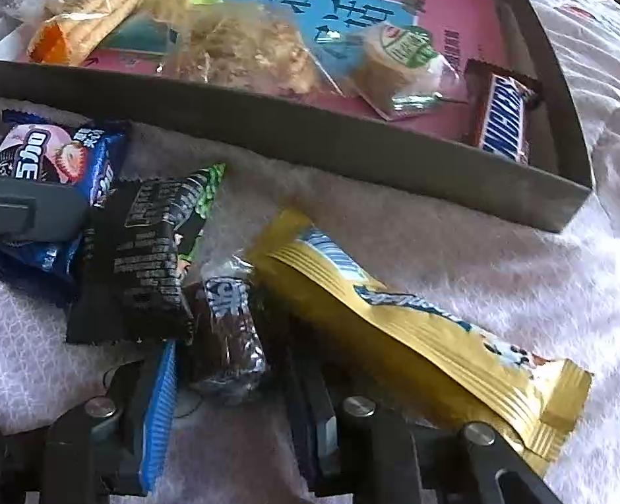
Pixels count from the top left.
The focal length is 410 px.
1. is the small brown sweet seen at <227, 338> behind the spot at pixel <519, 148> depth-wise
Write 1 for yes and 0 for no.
0
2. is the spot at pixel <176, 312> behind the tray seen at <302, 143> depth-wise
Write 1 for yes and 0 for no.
0
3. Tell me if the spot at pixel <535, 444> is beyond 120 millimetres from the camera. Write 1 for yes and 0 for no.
0
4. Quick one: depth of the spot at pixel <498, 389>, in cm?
I'd estimate 8 centimetres.
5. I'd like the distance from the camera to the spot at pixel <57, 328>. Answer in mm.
107 millimetres.
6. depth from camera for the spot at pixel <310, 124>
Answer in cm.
Close to 12 centimetres.
